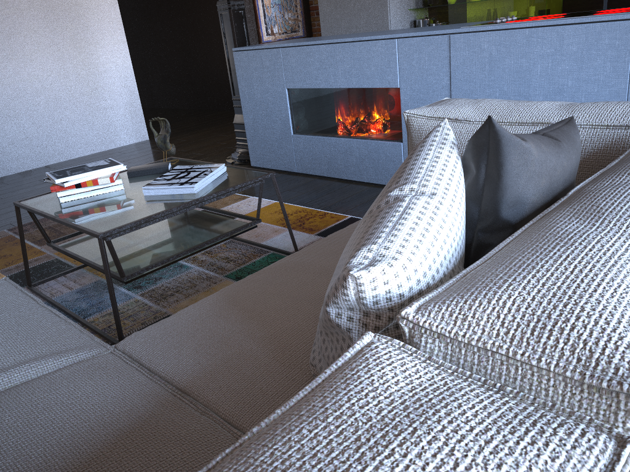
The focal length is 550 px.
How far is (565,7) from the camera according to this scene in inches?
195

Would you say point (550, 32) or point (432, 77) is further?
point (432, 77)

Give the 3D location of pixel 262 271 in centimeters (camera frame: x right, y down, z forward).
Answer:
(-14, 8, 141)

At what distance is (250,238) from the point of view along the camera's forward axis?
266 cm

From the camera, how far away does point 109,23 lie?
204 inches

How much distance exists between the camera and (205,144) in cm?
510

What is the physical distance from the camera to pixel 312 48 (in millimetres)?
3228

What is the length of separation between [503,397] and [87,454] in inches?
24.5

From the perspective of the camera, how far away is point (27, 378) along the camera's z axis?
1045 millimetres

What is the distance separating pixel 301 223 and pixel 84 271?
3.45 ft

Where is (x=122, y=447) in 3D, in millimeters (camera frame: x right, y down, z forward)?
(-287, 310, 815)

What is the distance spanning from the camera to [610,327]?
1.65ft

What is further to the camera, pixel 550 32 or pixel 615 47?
pixel 550 32

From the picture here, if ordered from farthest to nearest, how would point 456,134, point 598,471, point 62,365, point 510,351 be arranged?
point 456,134 → point 62,365 → point 510,351 → point 598,471

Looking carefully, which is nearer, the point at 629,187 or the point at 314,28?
the point at 629,187

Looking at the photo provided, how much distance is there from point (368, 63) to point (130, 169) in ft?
4.63

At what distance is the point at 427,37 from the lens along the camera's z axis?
269 centimetres

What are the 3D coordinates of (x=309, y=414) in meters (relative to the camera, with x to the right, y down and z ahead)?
(0.00, 0.15, 0.46)

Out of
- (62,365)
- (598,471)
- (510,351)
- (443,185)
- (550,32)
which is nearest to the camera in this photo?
(598,471)

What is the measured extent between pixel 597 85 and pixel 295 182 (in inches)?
72.6

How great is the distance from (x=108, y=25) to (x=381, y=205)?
17.2 feet

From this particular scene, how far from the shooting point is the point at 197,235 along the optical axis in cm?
223

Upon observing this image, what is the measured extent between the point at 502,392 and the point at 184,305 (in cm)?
174
